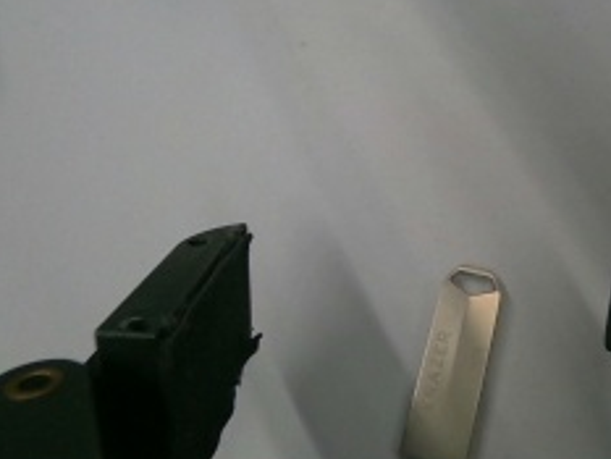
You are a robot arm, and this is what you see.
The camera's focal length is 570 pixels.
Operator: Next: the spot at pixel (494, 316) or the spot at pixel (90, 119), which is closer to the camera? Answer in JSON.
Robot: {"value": "spot at pixel (494, 316)"}
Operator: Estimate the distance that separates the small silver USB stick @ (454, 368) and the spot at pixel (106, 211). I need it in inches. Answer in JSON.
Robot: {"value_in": 3.5}
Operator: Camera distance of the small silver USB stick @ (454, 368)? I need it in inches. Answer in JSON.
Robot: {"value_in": 4.3}
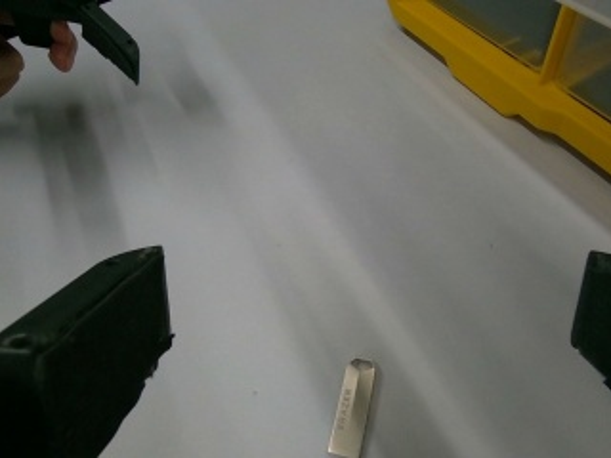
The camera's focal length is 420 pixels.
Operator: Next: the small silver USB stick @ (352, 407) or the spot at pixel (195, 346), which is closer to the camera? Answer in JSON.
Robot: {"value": "small silver USB stick @ (352, 407)"}
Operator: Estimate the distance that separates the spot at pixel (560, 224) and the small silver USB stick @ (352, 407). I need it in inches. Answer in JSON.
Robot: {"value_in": 5.2}
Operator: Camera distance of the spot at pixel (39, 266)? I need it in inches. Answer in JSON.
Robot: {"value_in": 9.5}
